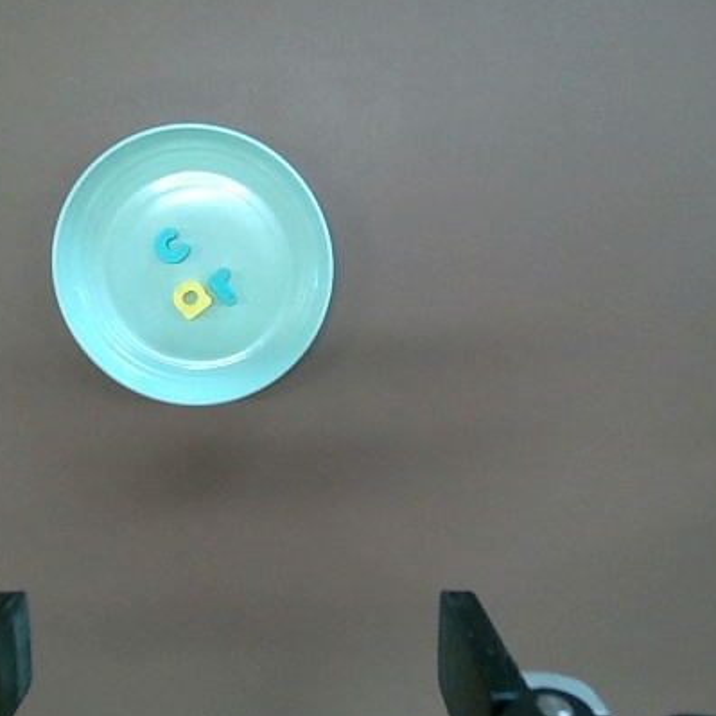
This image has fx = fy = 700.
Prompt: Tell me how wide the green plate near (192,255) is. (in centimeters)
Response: 19.6

